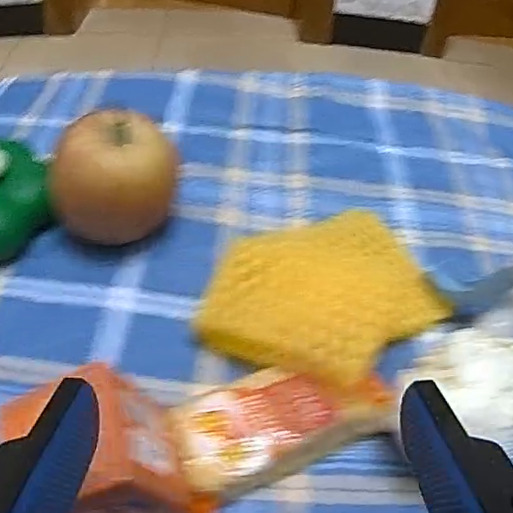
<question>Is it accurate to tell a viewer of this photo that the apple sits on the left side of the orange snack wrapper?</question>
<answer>Yes</answer>
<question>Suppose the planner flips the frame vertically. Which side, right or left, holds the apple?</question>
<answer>Left</answer>
